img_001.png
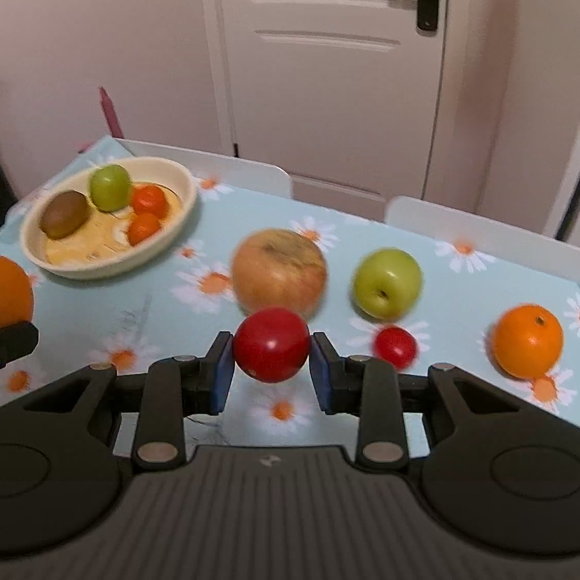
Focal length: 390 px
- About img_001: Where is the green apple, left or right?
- Right
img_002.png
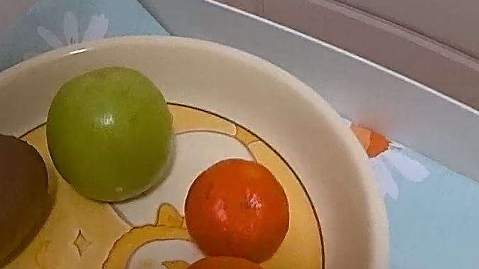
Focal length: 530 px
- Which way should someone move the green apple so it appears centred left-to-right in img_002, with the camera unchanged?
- Right
